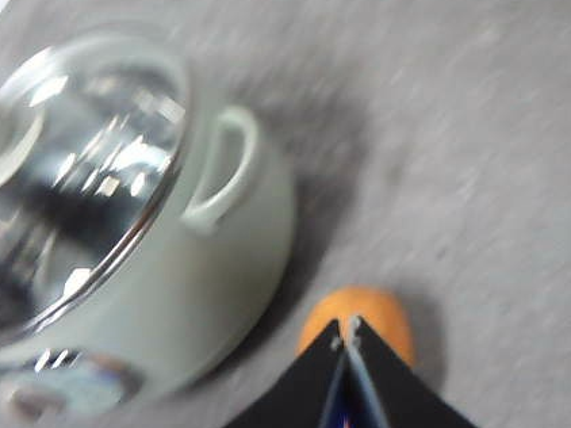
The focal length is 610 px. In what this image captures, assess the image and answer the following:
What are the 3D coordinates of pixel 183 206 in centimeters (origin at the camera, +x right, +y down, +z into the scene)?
(-5.5, -0.4, 33.6)

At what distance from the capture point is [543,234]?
1.147 feet

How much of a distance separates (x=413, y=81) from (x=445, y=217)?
0.416ft

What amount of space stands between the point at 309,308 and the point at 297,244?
5.4 centimetres

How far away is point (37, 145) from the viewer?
367 millimetres

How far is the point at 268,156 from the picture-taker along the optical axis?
0.419m

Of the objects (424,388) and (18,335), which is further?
(18,335)

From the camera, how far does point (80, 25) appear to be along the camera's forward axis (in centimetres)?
80.9

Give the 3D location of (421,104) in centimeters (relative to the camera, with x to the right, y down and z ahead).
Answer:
(10.1, -8.1, 44.7)

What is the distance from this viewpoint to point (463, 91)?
432 mm

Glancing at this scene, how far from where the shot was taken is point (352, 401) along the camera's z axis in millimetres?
111

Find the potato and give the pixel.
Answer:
(371,317)

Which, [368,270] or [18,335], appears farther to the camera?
[368,270]

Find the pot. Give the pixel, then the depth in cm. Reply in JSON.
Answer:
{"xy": [176, 286], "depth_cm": 34.8}

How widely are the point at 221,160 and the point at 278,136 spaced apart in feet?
0.536

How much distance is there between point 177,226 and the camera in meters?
0.336

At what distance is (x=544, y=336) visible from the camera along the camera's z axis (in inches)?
12.68

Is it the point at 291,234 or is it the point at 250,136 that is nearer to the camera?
the point at 250,136

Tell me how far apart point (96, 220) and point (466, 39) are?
316 mm
